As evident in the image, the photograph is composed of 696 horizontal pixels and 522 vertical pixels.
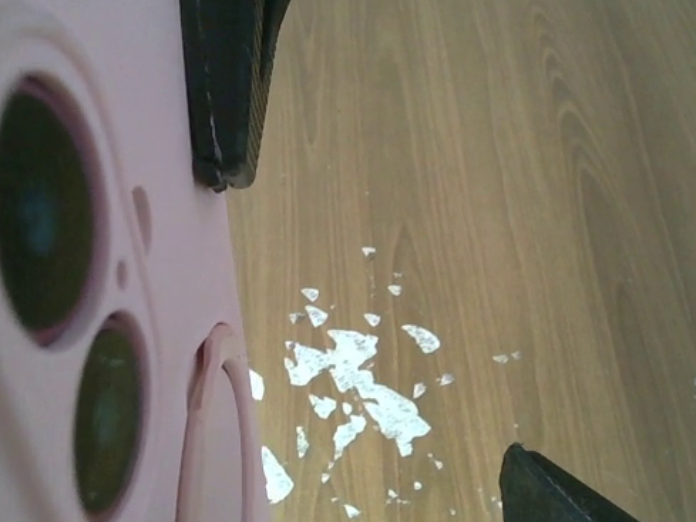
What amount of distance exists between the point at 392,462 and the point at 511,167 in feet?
0.788

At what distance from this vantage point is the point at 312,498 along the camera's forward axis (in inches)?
12.78

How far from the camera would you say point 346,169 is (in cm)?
43.7

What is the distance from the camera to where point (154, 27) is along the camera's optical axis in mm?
61

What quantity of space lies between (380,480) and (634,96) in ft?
1.206

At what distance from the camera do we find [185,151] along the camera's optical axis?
7.2 cm

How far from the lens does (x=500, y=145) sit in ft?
1.458

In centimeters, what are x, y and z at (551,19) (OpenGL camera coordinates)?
(18.1, 21.4, -51.0)

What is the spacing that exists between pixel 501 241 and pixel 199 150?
35.4cm

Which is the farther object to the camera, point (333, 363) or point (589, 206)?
point (589, 206)

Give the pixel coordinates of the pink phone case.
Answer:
(47, 307)

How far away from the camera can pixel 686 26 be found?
501 mm

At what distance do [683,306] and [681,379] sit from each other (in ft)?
0.172

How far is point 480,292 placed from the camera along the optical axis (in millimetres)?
385

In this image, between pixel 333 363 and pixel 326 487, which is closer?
pixel 326 487

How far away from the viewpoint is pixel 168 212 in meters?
0.065

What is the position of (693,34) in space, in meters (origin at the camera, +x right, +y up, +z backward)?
(0.298, 0.194, -0.496)

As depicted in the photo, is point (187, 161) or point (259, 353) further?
point (259, 353)
